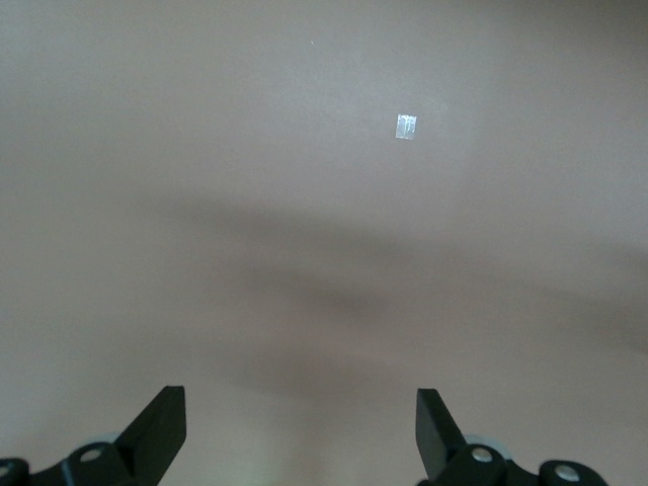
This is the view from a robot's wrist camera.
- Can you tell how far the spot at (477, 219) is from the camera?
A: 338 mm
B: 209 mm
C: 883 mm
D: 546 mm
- D: 546 mm
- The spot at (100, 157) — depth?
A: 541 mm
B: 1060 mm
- A: 541 mm
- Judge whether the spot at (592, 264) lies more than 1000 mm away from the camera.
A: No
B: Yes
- A: No
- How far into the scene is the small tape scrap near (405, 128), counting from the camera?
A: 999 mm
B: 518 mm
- B: 518 mm
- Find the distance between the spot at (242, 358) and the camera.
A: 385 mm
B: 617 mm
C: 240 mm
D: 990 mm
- B: 617 mm
